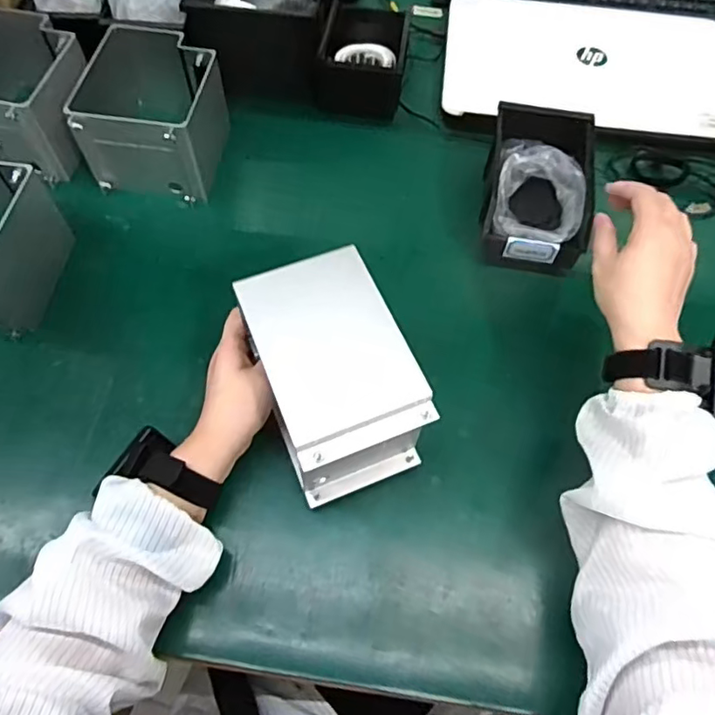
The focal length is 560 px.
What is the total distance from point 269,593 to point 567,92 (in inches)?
26.11

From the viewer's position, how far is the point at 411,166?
0.686m

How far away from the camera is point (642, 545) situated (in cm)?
38.4

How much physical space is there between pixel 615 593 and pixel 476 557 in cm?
11.6

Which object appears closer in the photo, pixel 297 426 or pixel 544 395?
pixel 297 426

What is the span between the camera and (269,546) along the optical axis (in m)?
0.467

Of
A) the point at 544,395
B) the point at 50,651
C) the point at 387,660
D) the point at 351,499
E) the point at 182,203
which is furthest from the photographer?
the point at 182,203

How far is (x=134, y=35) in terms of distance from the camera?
0.650 m

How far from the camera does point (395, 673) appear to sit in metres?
0.426

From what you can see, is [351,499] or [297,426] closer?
[297,426]

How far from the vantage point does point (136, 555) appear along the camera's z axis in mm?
390

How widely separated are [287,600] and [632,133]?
26.29 inches

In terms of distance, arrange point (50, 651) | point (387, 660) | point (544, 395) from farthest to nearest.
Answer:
point (544, 395)
point (387, 660)
point (50, 651)

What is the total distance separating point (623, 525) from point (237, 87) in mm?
619

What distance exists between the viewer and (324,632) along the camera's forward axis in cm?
43.8

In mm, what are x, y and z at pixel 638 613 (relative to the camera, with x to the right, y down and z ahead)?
(180, 164, 367)

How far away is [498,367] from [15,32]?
2.266 ft

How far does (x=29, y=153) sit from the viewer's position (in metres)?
0.608

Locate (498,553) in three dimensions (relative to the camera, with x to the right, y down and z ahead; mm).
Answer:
(118, 164, 477)

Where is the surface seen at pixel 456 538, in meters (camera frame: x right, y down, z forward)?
(0.083, 0.152, 0.479)

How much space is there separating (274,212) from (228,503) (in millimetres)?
352

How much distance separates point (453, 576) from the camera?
0.464 m

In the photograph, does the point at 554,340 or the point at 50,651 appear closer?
the point at 50,651
